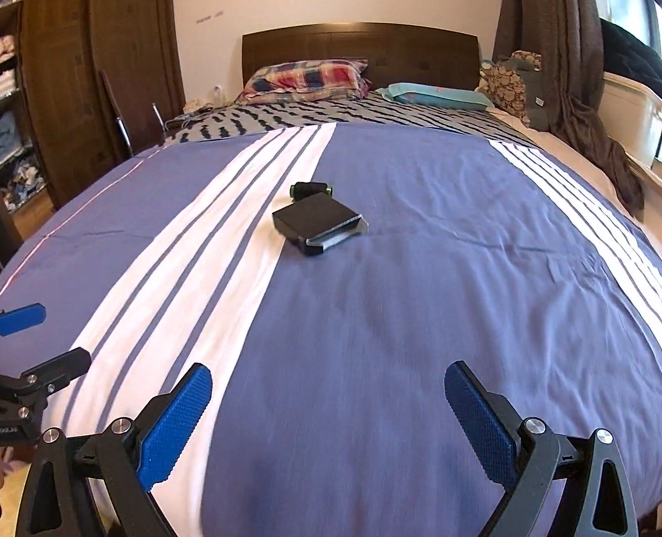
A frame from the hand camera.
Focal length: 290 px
Operator: What's the depth to the surface at column 347, row 39? (Unit: centimetres)
Robot: 133.8
Operator: The surface at column 123, row 362 — depth? (Unit: centimetres)
Robot: 19.0
Operator: Taking the surface at column 458, row 493 as the closer one, how much farther is the surface at column 382, row 262? (Unit: centimetres)
Robot: 15.6
Operator: How much distance separates the camera from the surface at column 369, row 177? (Unit: centimetres)
Robot: 43.8
Operator: how far apart the surface at column 170, row 374 and the surface at column 369, row 177
(Unit: centimetres)
Robot: 38.3
Operator: If I'm looking through this camera, how far away is the surface at column 170, row 374? (Unit: centimetres)
Robot: 18.2
